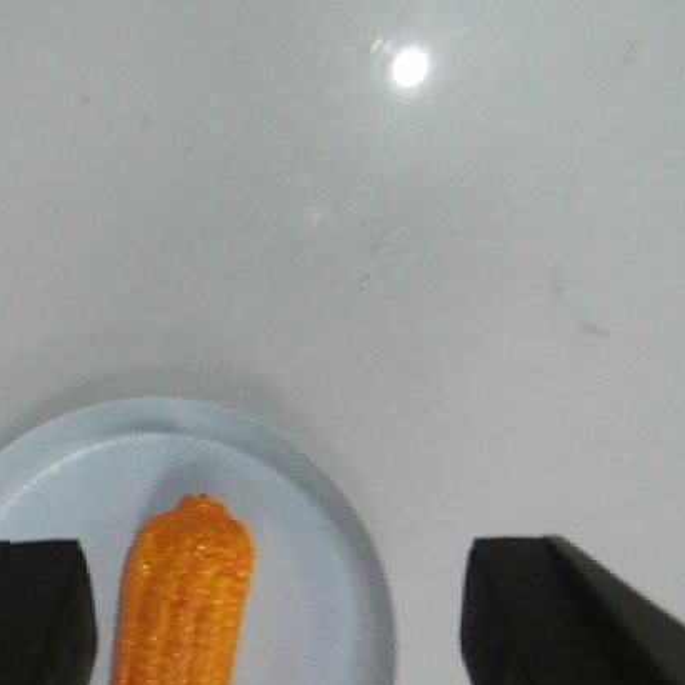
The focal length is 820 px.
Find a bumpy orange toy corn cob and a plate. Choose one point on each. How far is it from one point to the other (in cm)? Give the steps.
Bumpy orange toy corn cob: pixel (187, 570), depth ≈ 27.3 cm
Plate: pixel (90, 474), depth ≈ 31.1 cm
Difference in the image plane ≈ 4.9 cm
Depth difference = 31.1 - 27.3 = 3.8 cm
Total distance = √(difference in the image plane² + depth difference²) = √(4.9² + 3.8²) = 6.2 cm
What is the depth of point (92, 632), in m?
0.114
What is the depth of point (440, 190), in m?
0.321
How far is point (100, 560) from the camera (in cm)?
31.1
